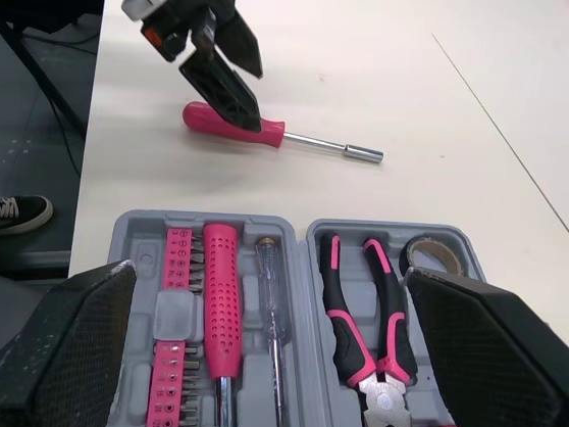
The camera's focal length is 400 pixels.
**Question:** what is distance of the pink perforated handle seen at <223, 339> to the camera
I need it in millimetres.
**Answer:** 224 millimetres

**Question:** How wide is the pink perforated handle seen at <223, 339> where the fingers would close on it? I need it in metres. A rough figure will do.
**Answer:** 0.02 metres

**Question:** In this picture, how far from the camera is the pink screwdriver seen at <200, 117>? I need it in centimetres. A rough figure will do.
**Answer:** 33 centimetres

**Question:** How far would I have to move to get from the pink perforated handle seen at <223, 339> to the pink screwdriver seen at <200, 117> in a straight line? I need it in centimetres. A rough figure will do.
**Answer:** 20 centimetres

